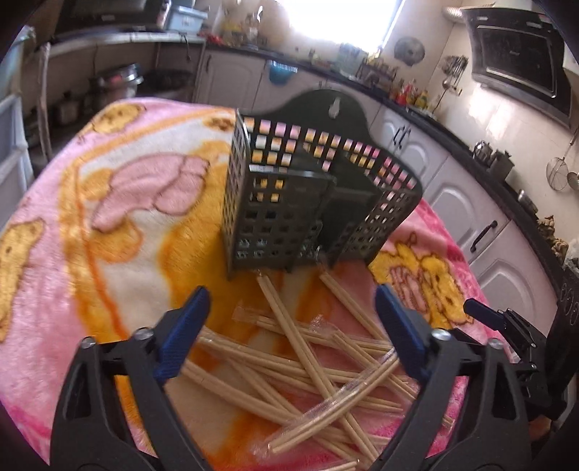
### Which is nearer to the camera, would you say: the point at (x=415, y=340) or the point at (x=198, y=103)? Return JSON.
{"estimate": "point at (x=415, y=340)"}

### What's the depth to the point at (x=278, y=171)? In centimeters, please. Return JSON.
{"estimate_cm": 13.1}

### Need depth of the point at (x=321, y=134) from the camera. In centimeters, please. Return JSON.
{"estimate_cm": 19.7}

